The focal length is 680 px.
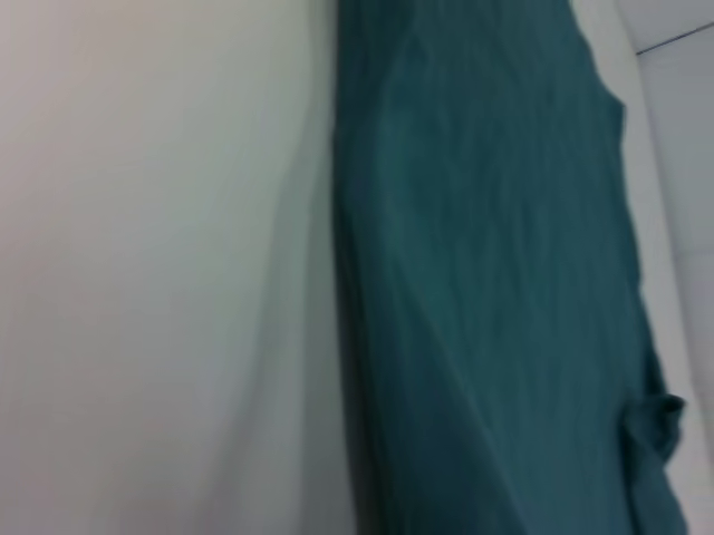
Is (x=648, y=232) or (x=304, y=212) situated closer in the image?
(x=304, y=212)

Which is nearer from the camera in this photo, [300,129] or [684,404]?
[300,129]

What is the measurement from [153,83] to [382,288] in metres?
0.099

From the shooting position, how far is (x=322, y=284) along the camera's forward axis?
226mm

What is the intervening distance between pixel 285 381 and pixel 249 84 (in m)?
0.095

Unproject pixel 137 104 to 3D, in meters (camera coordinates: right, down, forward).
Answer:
(-0.053, -0.042, 0.173)

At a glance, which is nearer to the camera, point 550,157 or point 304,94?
point 304,94

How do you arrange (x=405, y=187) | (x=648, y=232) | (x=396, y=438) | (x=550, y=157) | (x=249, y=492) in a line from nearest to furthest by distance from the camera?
(x=249, y=492) → (x=396, y=438) → (x=405, y=187) → (x=550, y=157) → (x=648, y=232)

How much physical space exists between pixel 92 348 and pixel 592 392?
380mm

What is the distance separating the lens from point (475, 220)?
350mm

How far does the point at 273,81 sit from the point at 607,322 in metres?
0.386

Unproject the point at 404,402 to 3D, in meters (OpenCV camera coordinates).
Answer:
(0.018, 0.043, 0.225)

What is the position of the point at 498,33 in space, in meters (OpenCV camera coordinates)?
(0.100, -0.161, 0.462)

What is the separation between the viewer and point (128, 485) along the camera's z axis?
0.146 metres

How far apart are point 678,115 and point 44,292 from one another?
1.087m

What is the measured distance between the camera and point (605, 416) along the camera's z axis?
46.5 centimetres

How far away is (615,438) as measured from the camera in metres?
0.473

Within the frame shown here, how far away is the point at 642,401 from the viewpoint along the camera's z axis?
1.740 ft

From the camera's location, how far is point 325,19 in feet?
0.895

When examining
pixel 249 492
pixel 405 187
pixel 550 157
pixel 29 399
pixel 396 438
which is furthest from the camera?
pixel 550 157

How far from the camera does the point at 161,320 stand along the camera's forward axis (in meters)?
0.163

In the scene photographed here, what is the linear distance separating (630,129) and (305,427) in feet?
2.691

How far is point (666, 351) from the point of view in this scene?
0.754m
